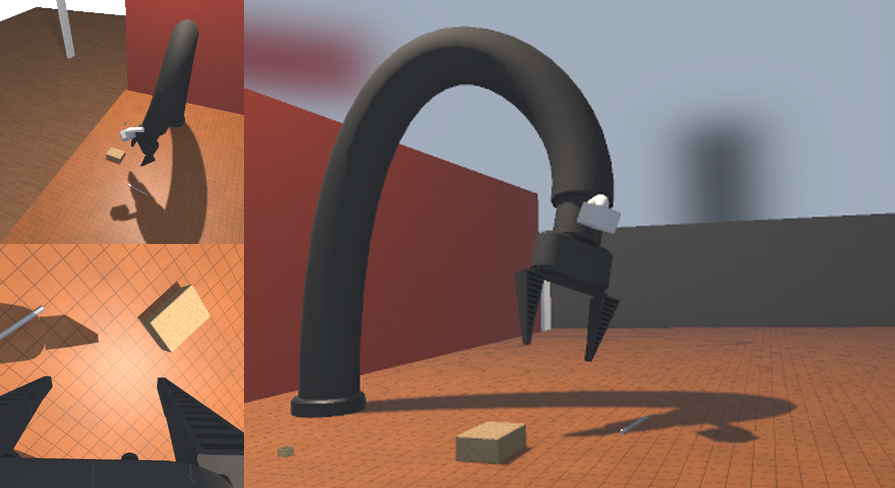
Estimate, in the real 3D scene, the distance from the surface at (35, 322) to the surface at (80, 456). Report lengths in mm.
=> Roughly 161 millimeters
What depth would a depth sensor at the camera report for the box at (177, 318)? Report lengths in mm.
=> Roughly 206 millimeters
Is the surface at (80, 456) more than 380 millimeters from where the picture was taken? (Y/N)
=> N
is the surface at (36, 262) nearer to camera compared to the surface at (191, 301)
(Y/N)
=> Y
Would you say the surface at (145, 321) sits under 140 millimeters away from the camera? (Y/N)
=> N
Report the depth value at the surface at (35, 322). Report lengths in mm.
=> Roughly 190 millimeters
